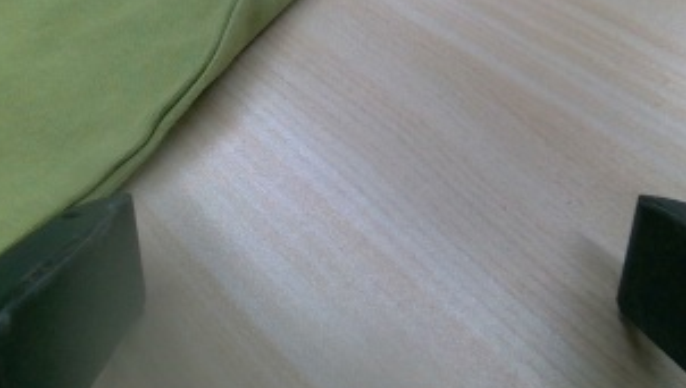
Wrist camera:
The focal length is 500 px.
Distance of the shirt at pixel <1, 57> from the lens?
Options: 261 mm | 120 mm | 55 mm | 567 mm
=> 120 mm
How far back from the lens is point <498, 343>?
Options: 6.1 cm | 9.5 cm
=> 9.5 cm
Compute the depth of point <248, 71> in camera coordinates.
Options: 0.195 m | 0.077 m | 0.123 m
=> 0.123 m
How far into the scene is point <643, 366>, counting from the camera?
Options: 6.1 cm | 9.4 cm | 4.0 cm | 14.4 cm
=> 9.4 cm
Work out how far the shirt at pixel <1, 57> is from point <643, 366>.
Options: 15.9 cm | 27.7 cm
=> 15.9 cm
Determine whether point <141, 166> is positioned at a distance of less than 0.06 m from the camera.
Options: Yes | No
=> No
